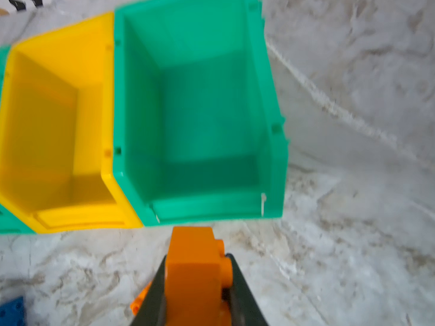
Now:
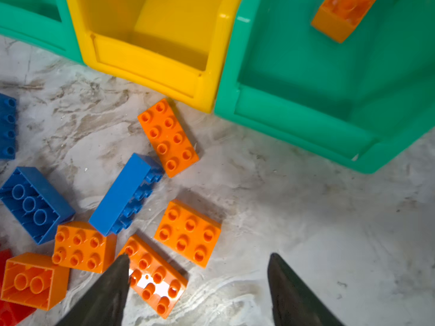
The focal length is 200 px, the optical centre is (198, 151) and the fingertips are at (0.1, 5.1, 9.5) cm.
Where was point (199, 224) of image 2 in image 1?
out of view
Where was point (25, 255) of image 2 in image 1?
out of view
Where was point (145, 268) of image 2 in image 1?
out of view
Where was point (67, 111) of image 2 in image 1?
[67, 302]
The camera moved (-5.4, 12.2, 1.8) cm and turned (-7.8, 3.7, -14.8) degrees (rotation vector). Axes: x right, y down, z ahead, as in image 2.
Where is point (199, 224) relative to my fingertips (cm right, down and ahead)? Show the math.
Match in image 1: out of view, so can't triangulate
Estimated depth ≈ 16.3 cm
Right of the camera ≈ 0.1 cm
Down from the camera ≈ 5.5 cm
Offset = (right, down, depth) − fingertips = (0.1, 5.5, 16.3) − (0.1, 5.1, 9.5) = (0.0, 0.4, 6.8) cm
Between the fingers? no
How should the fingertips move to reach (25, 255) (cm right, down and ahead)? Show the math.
Match in image 1: out of view, so can't triangulate
Estimated depth ≈ 19.2 cm
Right of the camera ≈ -16.7 cm
Down from the camera ≈ 9.3 cm
Offset = (right, down, depth) − fingertips = (-16.7, 9.3, 19.2) − (0.1, 5.1, 9.5) = (-16.8, 4.2, 9.7) cm
Between the fingers? no
